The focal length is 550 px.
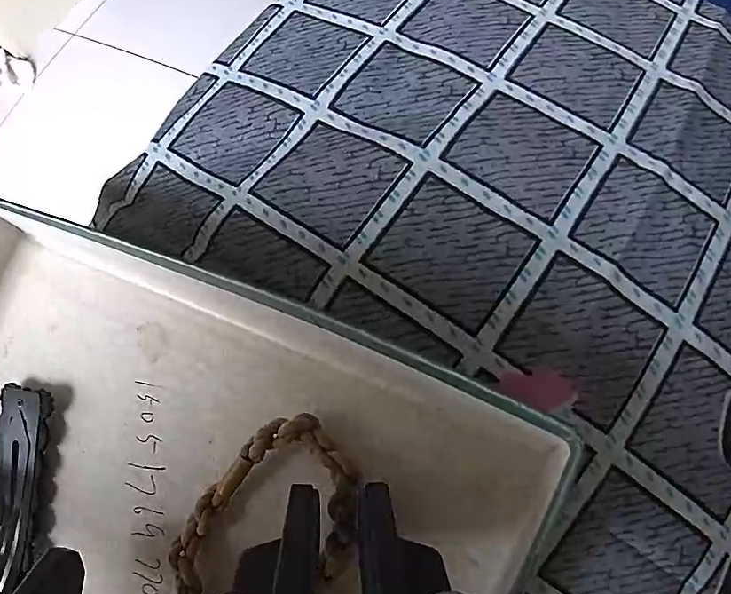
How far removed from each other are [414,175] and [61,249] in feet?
0.393

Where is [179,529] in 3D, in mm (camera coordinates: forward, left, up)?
(135, 51, -64)

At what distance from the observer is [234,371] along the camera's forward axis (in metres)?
0.146

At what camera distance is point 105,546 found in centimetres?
13.7

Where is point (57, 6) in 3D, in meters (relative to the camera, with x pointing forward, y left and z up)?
(1.115, 0.777, 0.791)

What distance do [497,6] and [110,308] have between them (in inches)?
6.64

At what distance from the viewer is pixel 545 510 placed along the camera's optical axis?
3.77 inches

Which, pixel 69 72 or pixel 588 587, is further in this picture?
pixel 69 72

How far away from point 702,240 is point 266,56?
157 millimetres

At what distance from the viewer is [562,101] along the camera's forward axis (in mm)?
157

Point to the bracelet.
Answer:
[241, 498]

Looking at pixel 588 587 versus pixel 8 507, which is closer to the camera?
pixel 588 587

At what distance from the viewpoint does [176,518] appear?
0.136 m

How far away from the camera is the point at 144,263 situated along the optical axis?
135 millimetres

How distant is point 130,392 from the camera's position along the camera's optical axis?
0.151 metres

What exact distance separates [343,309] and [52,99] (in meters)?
1.216

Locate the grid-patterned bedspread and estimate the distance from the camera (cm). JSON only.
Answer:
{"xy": [527, 159], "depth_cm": 15.2}

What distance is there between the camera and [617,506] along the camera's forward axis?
0.121 metres
